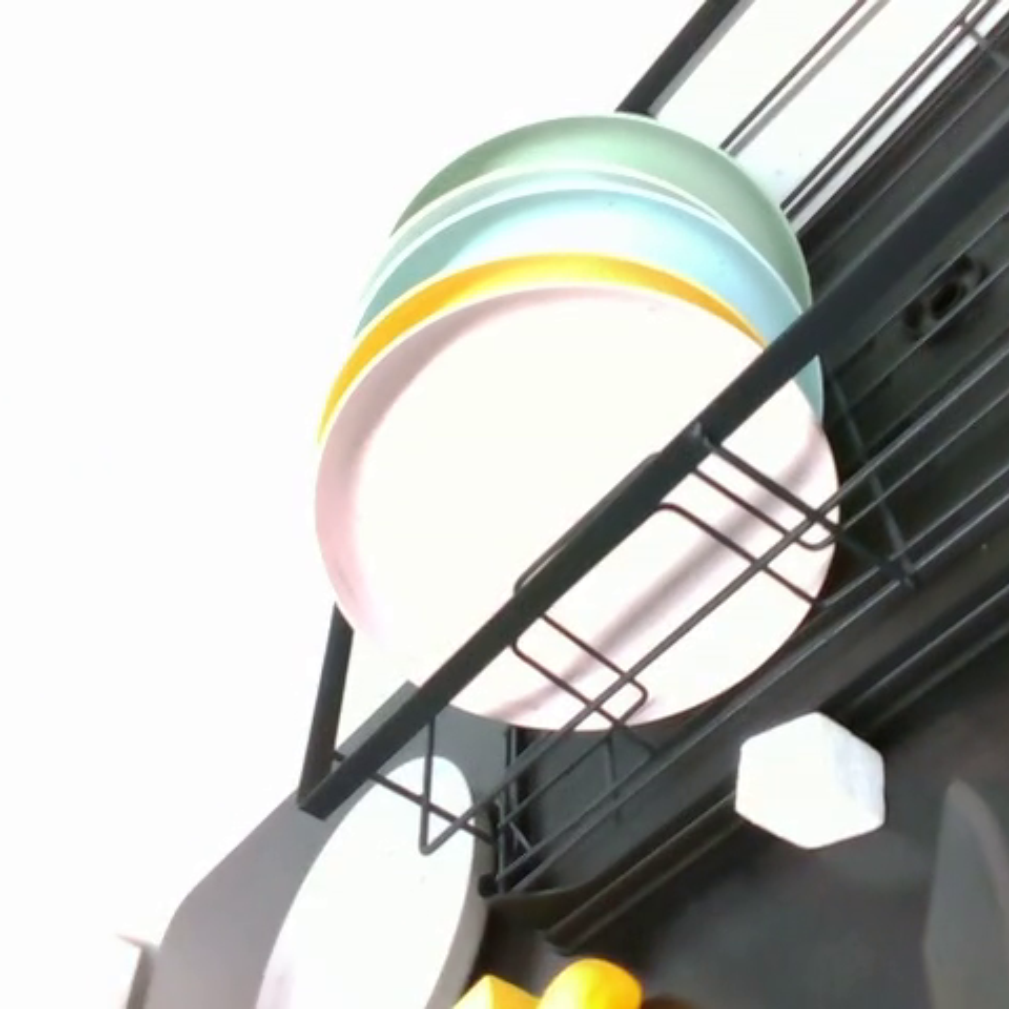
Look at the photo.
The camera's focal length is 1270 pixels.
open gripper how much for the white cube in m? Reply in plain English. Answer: The white cube is roughly 0.049 m across.
